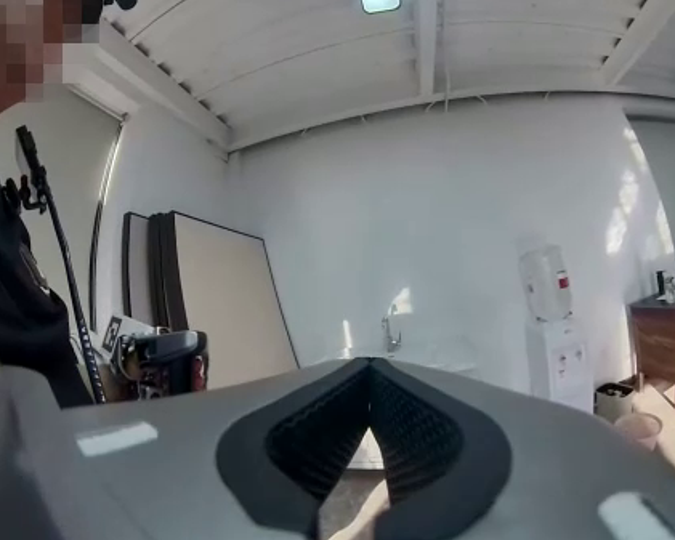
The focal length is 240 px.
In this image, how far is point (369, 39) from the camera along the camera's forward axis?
1.239 meters

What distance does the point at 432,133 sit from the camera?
1735 millimetres

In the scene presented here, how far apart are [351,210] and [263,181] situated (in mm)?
950

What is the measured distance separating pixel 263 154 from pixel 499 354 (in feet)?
8.936

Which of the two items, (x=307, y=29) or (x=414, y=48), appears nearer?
(x=307, y=29)

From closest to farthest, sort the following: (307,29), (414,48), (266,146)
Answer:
1. (307,29)
2. (414,48)
3. (266,146)

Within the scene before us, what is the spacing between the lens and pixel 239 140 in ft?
6.968

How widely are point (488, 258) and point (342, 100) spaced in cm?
180.4

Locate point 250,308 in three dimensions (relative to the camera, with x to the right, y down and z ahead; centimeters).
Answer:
(-61.2, 27.7, 170.0)

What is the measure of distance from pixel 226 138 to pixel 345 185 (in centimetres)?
135.1

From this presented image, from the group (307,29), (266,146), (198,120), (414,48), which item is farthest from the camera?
(266,146)

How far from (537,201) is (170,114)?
306.4 centimetres

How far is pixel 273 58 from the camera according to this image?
4.539 ft

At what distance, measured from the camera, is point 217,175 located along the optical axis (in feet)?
7.056

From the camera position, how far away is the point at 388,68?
1506mm

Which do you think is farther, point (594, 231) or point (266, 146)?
point (266, 146)

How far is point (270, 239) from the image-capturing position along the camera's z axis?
2.124 m

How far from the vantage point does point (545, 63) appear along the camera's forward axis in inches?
46.03

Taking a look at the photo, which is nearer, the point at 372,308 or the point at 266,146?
the point at 372,308

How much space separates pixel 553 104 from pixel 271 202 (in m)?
2.851

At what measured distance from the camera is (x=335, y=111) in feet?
5.946

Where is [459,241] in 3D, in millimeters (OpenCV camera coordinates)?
(902, -202, 1636)

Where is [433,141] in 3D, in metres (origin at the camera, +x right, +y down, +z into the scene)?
(0.790, -1.069, 1.729)
